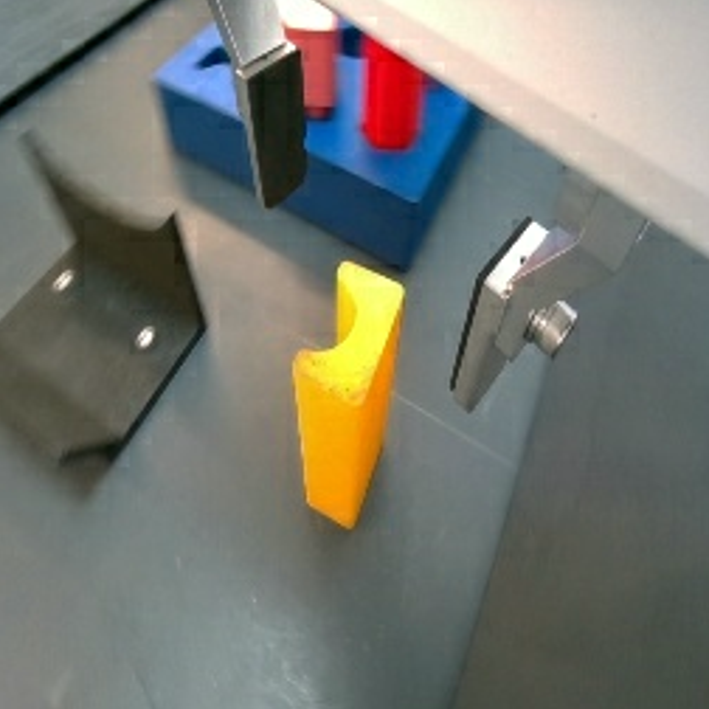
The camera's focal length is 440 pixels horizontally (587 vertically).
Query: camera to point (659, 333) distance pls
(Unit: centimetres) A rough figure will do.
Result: ~23 centimetres.
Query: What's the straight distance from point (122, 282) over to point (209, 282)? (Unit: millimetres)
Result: ~59 millimetres.
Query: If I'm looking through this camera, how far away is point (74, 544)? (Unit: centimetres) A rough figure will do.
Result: ~23 centimetres.
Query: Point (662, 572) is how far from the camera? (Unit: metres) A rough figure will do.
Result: ~0.17 metres.
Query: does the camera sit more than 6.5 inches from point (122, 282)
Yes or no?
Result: Yes.
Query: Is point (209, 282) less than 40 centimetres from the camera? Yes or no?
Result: Yes.
